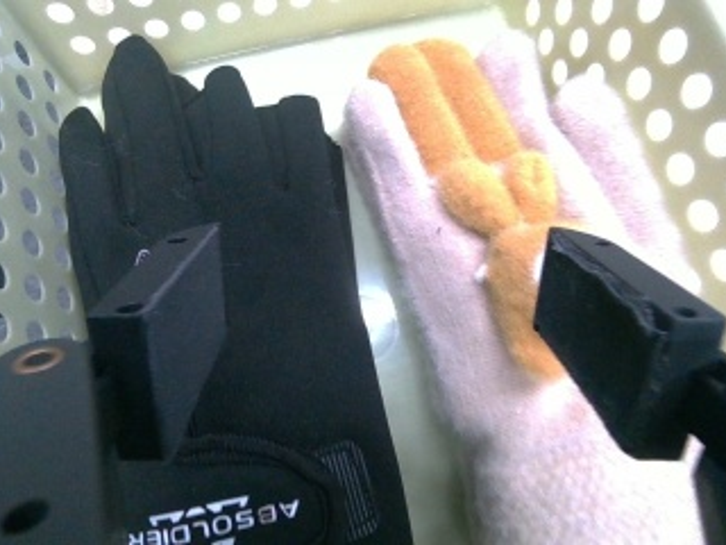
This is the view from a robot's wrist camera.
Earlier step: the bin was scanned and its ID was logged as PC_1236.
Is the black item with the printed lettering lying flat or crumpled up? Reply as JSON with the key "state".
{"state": "lying flat"}

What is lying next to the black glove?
A fuzzy pink glove with an orange animal-like shape on it is next to the black glove.

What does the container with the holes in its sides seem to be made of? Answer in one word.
Plastic

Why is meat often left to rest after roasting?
So it keeps more of its juices

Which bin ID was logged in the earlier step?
The bin ID logged was PC_1236.

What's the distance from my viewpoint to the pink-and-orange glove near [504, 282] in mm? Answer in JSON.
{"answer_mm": 133}

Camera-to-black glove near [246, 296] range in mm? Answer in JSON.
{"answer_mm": 149}

